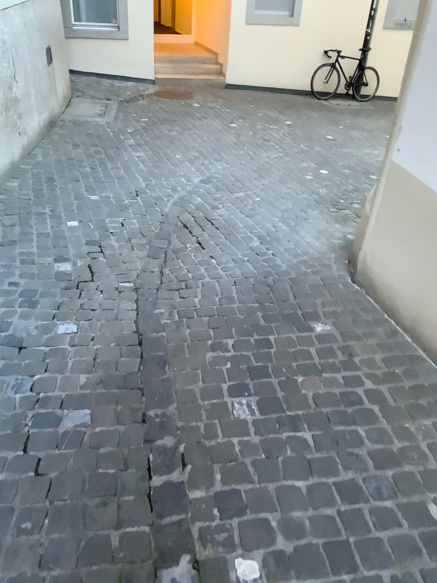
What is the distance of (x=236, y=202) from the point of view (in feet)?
13.7

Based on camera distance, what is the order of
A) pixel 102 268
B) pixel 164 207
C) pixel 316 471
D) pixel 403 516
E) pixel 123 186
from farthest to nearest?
pixel 123 186 > pixel 164 207 > pixel 102 268 > pixel 316 471 > pixel 403 516

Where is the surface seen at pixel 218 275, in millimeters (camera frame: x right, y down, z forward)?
(5, -59, 2961)

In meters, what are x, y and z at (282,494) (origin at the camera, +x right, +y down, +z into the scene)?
(0.21, 0.68, 1.58)

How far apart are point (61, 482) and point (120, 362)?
2.20 feet

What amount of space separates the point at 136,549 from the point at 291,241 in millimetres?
2454

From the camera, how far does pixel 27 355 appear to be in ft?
7.11

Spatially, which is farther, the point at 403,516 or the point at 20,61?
the point at 20,61

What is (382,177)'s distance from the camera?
8.32ft

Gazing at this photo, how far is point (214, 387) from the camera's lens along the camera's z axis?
6.71ft

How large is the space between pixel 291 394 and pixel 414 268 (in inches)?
34.4

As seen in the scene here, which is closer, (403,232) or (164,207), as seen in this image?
(403,232)

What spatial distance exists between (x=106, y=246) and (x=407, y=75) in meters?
2.04

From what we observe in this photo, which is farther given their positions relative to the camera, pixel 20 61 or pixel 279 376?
pixel 20 61

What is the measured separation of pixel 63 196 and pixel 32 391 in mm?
2380

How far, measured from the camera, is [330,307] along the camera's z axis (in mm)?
2633

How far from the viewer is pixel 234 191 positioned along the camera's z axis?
4.45m

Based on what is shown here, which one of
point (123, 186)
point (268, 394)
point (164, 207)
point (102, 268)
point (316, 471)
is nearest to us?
point (316, 471)

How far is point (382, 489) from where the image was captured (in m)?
1.60

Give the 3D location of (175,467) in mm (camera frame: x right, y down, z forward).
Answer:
(-147, 628, 1674)

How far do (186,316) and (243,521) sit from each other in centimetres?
122

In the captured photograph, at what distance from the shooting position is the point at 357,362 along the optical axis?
2.21 meters

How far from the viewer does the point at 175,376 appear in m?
2.11
